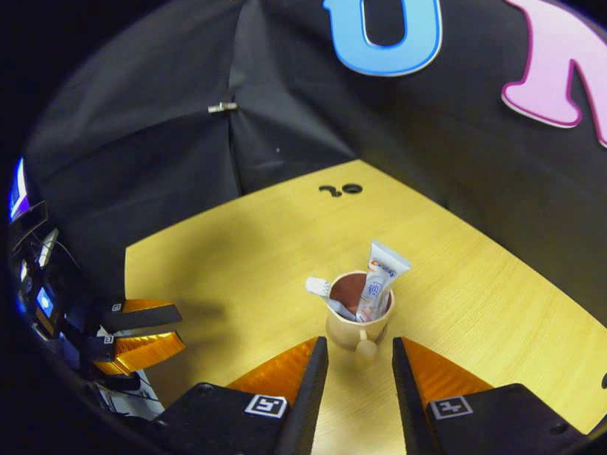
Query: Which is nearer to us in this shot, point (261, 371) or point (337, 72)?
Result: Point (261, 371).
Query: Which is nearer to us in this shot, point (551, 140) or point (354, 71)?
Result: Point (551, 140).
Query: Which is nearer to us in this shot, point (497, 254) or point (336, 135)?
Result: Point (497, 254).
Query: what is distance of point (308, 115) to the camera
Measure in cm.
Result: 68.0 cm.
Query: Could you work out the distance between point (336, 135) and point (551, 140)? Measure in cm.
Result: 58.9 cm.
